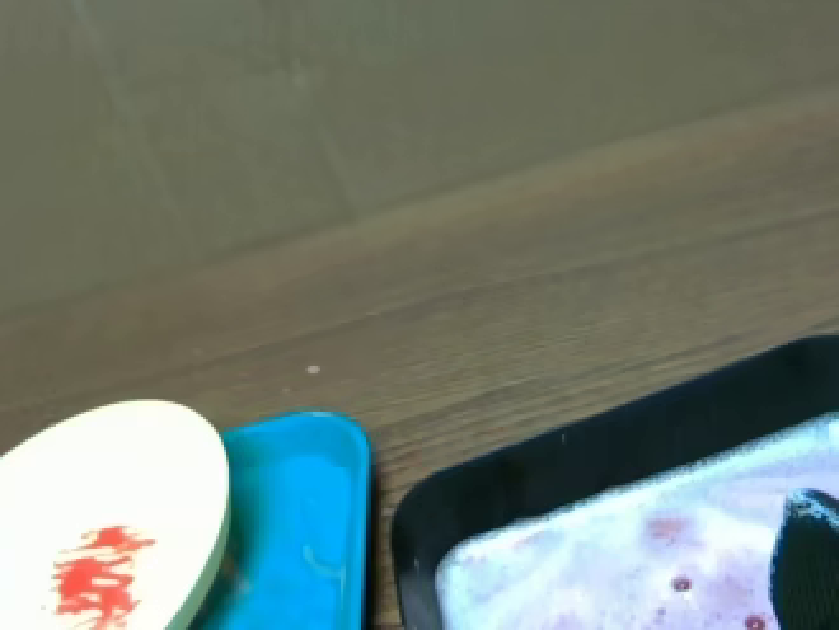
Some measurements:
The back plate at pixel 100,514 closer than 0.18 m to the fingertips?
No.
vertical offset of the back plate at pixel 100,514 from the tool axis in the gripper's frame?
0.224 m down.
